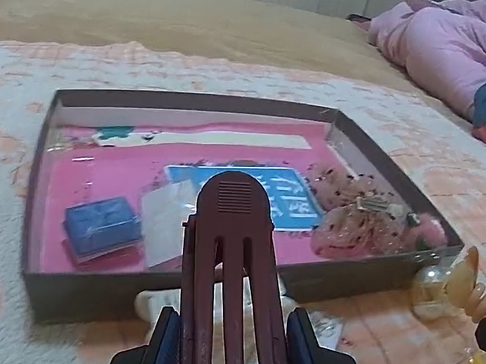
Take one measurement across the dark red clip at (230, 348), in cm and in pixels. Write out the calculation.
Actual size ~ 2.9 cm
Edge pixels: (181, 356), (285, 340)
Size in pixels = sqrt((285 - 181)**2 + (356 - 340)**2) = 105 px
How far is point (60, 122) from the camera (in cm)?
33.8
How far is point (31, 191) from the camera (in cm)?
22.0
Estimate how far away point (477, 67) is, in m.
0.736
